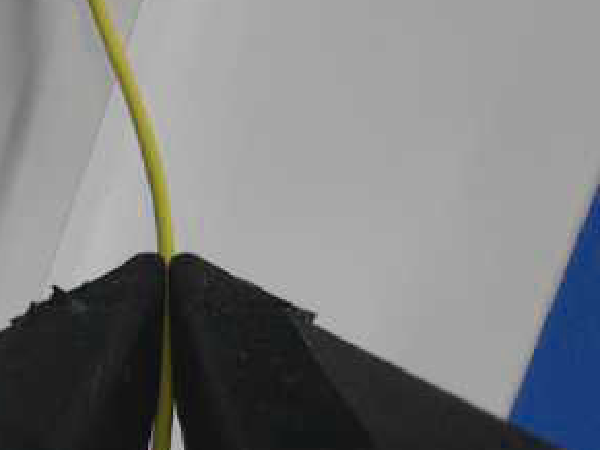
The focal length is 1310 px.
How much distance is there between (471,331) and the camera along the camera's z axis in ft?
0.773

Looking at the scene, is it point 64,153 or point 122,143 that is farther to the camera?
point 122,143

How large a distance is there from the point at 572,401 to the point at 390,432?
16.3cm

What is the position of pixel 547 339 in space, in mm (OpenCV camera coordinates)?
(44, 21, 241)

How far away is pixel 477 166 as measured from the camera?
231mm

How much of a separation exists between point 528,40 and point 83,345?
13.9 centimetres

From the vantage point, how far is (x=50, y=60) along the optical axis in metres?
0.185

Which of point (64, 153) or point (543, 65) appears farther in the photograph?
point (543, 65)

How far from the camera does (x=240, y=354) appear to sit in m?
0.114

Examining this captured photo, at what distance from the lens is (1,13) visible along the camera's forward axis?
182mm

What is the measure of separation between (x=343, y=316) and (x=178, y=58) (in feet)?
0.174

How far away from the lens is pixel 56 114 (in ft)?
0.614

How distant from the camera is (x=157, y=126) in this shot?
0.713ft

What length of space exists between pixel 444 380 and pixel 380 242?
2.8 centimetres

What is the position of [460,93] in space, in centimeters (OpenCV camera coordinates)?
(2.7, -2.2, 22.8)

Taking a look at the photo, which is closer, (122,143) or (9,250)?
(9,250)

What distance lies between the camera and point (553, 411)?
0.244m
